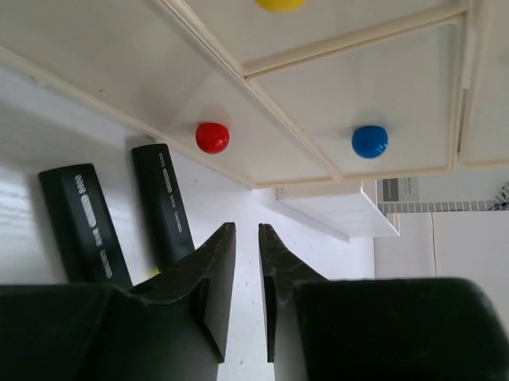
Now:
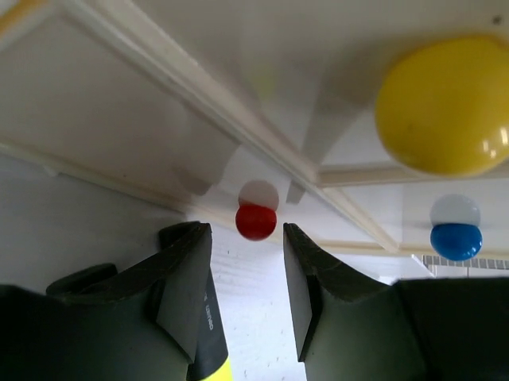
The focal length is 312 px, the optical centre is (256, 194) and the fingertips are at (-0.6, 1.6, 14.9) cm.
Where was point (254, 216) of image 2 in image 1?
[211, 133]
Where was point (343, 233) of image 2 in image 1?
[301, 167]
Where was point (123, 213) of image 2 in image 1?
[100, 128]
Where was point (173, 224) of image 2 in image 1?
[144, 144]
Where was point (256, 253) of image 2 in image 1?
[219, 188]
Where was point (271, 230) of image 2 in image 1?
[224, 144]
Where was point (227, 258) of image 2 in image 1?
[195, 186]
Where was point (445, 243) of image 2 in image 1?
[362, 146]
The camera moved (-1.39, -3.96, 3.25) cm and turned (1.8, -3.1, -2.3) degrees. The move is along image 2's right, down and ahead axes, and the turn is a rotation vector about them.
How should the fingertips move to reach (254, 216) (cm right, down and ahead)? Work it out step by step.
Same point in image 1: (211, 133)
Lens distortion: small
With the camera's turn undone = (211, 133) rotated by (-1.8, 3.1, 2.3) degrees = (231, 142)
Disparity in y = 142 − 216 = -74 px
Pixels from centre = 142 − 194 = -52 px
Depth = (focal length × move down − pixels from centre × move ahead) / disparity = (312 × (-3.96) − (-52) × 3.25) / (-74) = (-1235.52 − (-169)) / (-74) = -1066.52 / (-74) = 14.4 cm
Right of the camera = (x − centre x) × depth / focal length = (254 − 256) × 14.4 / 312 = -0.1 cm
Down from the camera = (y − centre y) × depth / focal length = (216 − 194) × 14.4 / 312 = 1.0 cm
Offset = (right, down, depth) − fingertips = (-0.1, 1.0, 14.4) − (-0.6, 1.6, 14.9) = (0.5, -0.6, -0.5) cm
Would closing now pinch that exact spot? yes
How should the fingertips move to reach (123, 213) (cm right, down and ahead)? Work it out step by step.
Same point in image 1: (100, 128)
Lens distortion: small
With the camera's turn undone = (100, 128) rotated by (-1.8, 3.1, 2.3) degrees = (124, 134)
Disparity in y = 134 − 213 = -79 px
Pixels from centre = 134 − 194 = -60 px
Depth = (focal length × move down − pixels from centre × move ahead) / disparity = (312 × (-3.96) − (-60) × 3.25) / (-79) = (-1235.52 − (-195)) / (-79) = -1040.52 / (-79) = 13.2 cm
Right of the camera = (x − centre x) × depth / focal length = (123 − 256) × 13.2 / 312 = -5.6 cm
Down from the camera = (y − centre y) × depth / focal length = (213 − 194) × 13.2 / 312 = 0.8 cm
Offset = (right, down, depth) − fingertips = (-5.6, 0.8, 13.2) − (-0.6, 1.6, 14.9) = (-5.0, -0.8, -1.7) cm
Would closing now pinch that exact spot? no
